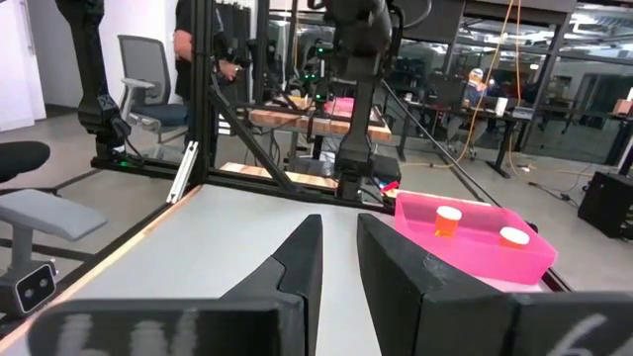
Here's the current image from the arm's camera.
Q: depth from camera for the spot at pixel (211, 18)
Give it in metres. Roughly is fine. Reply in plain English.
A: In camera coordinates, the spot at pixel (211, 18) has a depth of 0.70 m.
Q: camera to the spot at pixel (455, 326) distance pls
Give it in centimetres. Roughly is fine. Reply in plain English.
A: The range from the camera to the spot at pixel (455, 326) is 5 cm.
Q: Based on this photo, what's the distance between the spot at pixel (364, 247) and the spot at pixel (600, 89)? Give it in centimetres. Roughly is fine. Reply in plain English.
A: Measured point to point, the spot at pixel (364, 247) and the spot at pixel (600, 89) are 491 cm apart.
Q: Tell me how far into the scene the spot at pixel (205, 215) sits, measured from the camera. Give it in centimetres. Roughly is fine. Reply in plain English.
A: Looking through the camera, the spot at pixel (205, 215) is about 72 cm away.
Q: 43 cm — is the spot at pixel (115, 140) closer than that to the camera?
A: no
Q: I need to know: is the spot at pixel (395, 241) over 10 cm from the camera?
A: no
